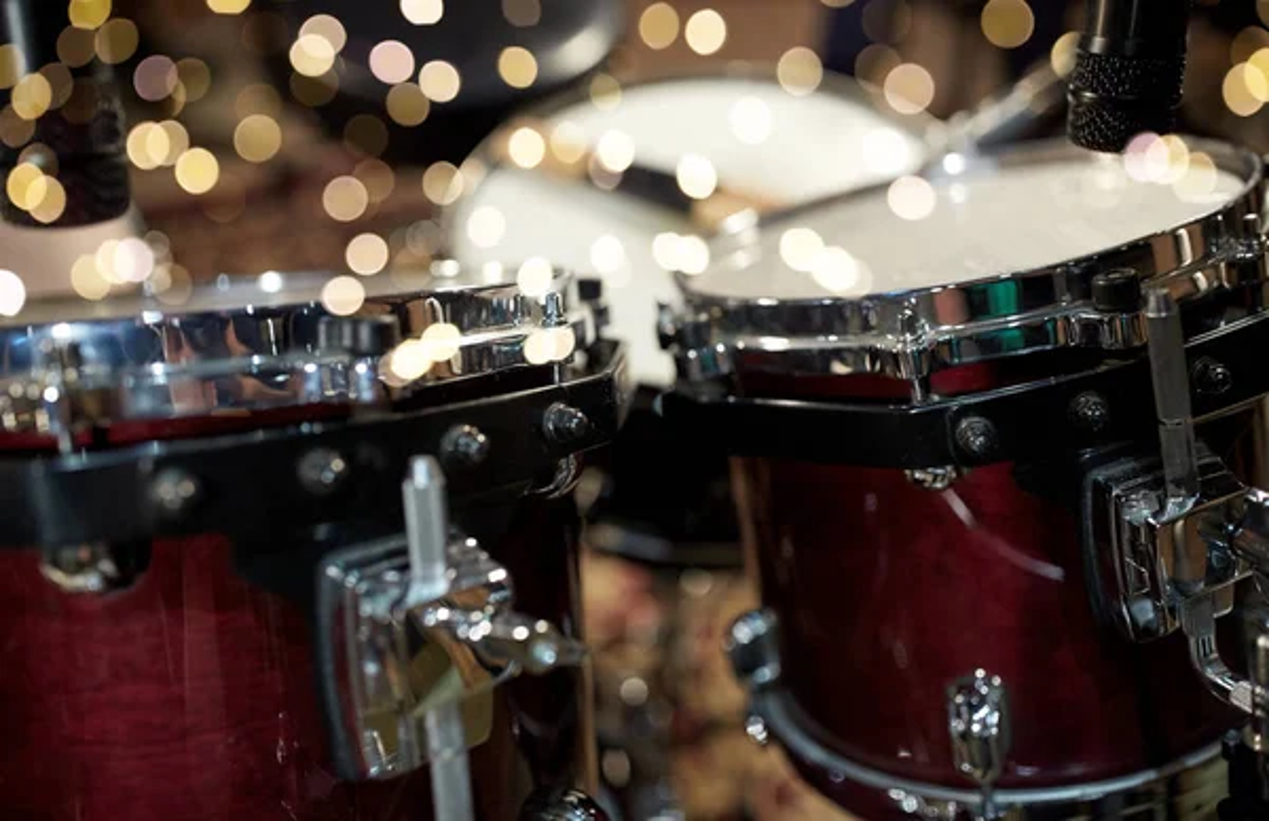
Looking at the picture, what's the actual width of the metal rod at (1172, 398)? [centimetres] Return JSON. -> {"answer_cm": 1.4}
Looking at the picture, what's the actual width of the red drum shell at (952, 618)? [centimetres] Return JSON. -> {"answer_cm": 22.9}
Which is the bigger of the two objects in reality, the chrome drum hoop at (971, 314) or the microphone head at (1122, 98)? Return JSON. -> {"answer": "chrome drum hoop"}
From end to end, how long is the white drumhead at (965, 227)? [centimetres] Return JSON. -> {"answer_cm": 27.7}
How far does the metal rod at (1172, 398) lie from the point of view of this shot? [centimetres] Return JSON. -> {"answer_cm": 78.1}
